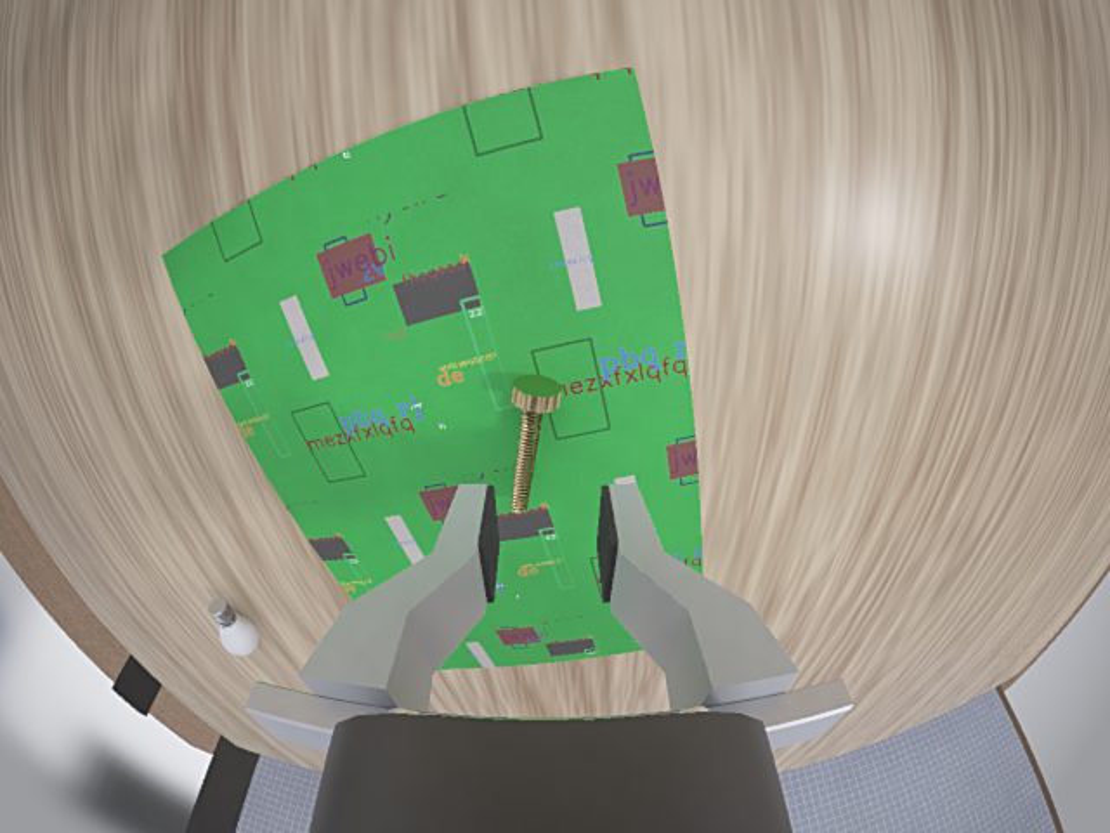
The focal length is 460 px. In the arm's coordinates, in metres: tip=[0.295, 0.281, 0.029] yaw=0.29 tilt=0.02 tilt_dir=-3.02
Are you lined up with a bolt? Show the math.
Bolt: at (533, 400)
Going straight down, the gripper lands at: (550, 449)
Gap right in the picture ≈ -0.004 m
Gap up in the picture ≈ 0.022 m
Picture right, in the arm's axes = (cos(yaw), sin(yaw)) = (cos(0.29), sin(0.29)) = (0.958, 0.286)
Picture up, in the arm's axes = (-sin(yaw), cos(yaw)) = (-0.286, 0.958)
Move = gap right × picture right + gap up × picture up = -0.004 × (0.958, 0.286) + 0.022 × (-0.286, 0.958) = (-0.010, 0.020) m
Goal = tip + move = (0.295, 0.281) + (-0.010, 0.020) = (0.285, 0.301) m
Distance to move = √((-0.010)² + 0.020²) = 0.022 m
Lined up (within 0.02 m)? 0.022 ≥ 0.02, so no
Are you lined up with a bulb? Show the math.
Bulb: at (233, 629)
Going straight down, the gripper lands at: (550, 449)
Gap right in the picture ≈ -0.165 m
Gap up in the picture ≈ -0.116 m
Picture right, in the arm's axes = (cos(yaw), sin(yaw)) = (cos(0.29), sin(0.29)) = (0.958, 0.286)
Picture up, in the arm's axes = (-sin(yaw), cos(yaw)) = (-0.286, 0.958)
Move = gap right × picture right + gap up × picture up = -0.165 × (0.958, 0.286) + (-0.116) × (-0.286, 0.958) = (-0.125, -0.158) m
Goal = tip + move = (0.295, 0.281) + (-0.125, -0.158) = (0.170, 0.123) m
Distance to move = √((-0.125)² + (-0.158)²) = 0.201 m
Lined up (within 0.02 m)? 0.201 ≥ 0.02, so no
